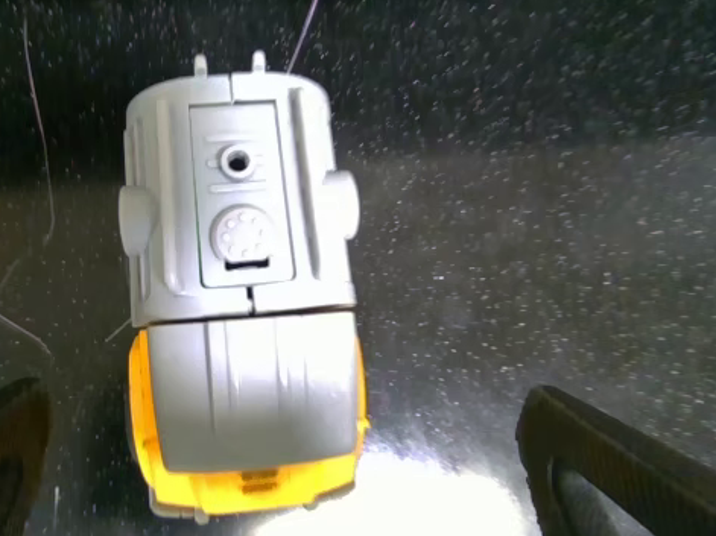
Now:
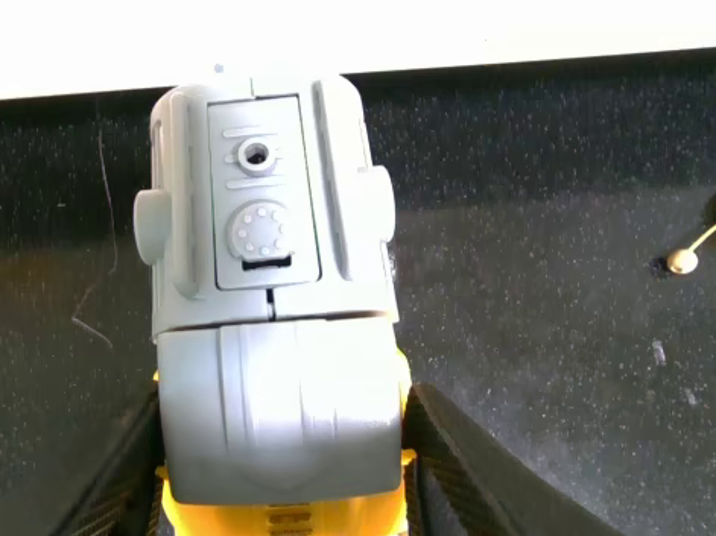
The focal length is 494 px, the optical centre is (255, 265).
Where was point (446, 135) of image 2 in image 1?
[530, 46]
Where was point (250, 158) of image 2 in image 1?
moved
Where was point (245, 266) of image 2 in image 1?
moved
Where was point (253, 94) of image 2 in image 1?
moved
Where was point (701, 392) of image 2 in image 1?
out of view
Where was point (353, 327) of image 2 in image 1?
moved
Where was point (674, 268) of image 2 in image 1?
out of view
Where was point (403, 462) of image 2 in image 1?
on the gripper
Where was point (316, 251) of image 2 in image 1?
moved
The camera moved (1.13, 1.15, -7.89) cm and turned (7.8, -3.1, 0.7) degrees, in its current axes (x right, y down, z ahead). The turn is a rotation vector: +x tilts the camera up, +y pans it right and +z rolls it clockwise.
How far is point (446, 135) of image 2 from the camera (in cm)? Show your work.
Same point in image 1: (530, 46)
Lens distortion: small
Corrected for the turn = (530, 46) rotated by (-7.8, 3.1, -0.7) degrees = (549, 114)
Shift in x = 549 - 446 = 103 px
Pixels from centre = 549 - 255 = 294 px
Depth = (focal length * move right - pixels from centre * move ahead) / shift = (494 * 1.13 - 294 * (-7.89)) / 103 = (558.22 - (-2319.66)) / 103 = 2877.88 / 103 = 27.9 cm
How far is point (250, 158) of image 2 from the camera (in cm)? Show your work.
Same point in image 1: it moved, so can't triangulate
Estimated depth ~ 9.1 cm
